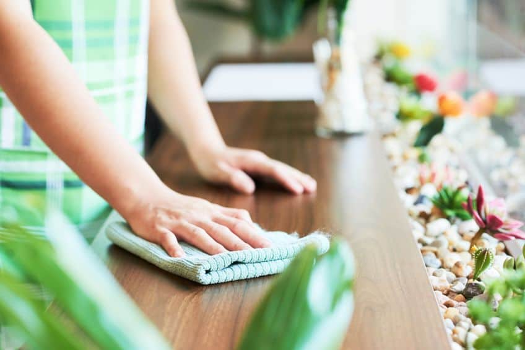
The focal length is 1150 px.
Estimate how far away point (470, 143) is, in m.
1.988
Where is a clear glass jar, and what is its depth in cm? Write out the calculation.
Position in the image: (339, 85)
Edge pixels: (332, 10), (344, 134)
Span in the image = sqrt((344 - 332)^2 + (134 - 10)^2) = 125 px
Actual span ≈ 19.7 cm
Distance = focal length * actual span / span in the image = 1150 * 19.7 / 125 = 181.2 cm
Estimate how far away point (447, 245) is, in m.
1.348
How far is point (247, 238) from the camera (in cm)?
120.0
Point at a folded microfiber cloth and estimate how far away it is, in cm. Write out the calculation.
Position in the image: (223, 261)
Edge pixels: (108, 236), (325, 251)
Span in the image = sqrt((325 - 108)^2 + (251 - 236)^2) = 218 px
Actual span ≈ 22.2 cm
Distance = focal length * actual span / span in the image = 1150 * 22.2 / 218 = 117.1 cm
